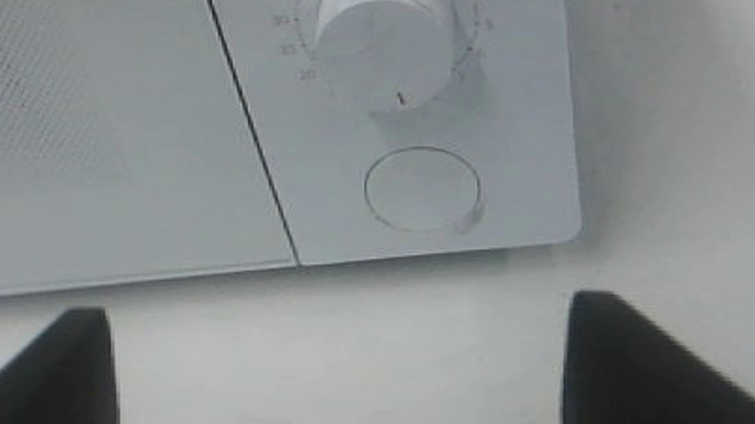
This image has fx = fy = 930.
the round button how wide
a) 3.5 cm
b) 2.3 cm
a) 3.5 cm
